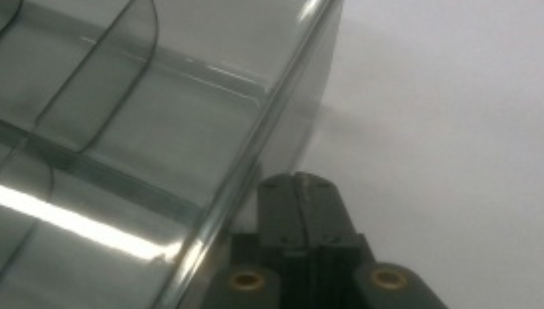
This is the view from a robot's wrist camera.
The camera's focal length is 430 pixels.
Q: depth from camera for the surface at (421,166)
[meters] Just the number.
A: 0.137
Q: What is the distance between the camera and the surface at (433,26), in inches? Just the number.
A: 6.5
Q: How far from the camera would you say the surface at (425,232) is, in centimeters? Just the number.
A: 12.6
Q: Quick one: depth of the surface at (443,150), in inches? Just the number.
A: 5.5
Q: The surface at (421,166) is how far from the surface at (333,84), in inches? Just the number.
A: 1.6
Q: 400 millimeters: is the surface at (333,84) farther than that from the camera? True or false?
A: False
